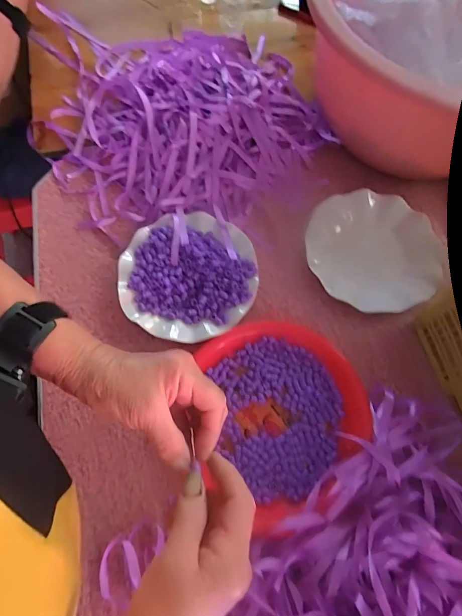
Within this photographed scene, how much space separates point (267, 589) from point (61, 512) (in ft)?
0.73

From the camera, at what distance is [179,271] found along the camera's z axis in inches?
18.85

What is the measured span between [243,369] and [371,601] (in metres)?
0.27

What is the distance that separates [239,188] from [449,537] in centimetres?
50.4

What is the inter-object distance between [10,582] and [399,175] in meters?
0.64

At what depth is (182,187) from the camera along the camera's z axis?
53.1cm

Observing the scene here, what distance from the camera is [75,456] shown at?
42.9cm

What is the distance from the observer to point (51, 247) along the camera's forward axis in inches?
20.32

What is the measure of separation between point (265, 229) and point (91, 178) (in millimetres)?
283

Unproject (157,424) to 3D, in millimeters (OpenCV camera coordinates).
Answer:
(-56, 88, 270)

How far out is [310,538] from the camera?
0.37 metres

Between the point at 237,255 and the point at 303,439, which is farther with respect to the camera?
the point at 237,255

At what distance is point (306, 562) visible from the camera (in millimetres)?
373

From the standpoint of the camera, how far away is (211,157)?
536 millimetres

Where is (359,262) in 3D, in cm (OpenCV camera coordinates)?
(19.1, -6.7, 53.0)

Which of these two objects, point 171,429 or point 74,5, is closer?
point 171,429

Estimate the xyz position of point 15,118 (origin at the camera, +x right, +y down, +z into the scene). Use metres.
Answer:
(-0.439, -0.385, 0.726)

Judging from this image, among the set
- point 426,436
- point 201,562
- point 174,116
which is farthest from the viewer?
point 174,116

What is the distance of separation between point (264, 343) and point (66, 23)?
2.333ft

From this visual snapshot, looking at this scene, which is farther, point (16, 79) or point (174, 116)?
point (16, 79)

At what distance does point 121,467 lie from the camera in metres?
0.43

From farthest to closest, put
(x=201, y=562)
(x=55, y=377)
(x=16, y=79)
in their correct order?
(x=16, y=79), (x=55, y=377), (x=201, y=562)

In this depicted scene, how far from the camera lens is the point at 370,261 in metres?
0.53
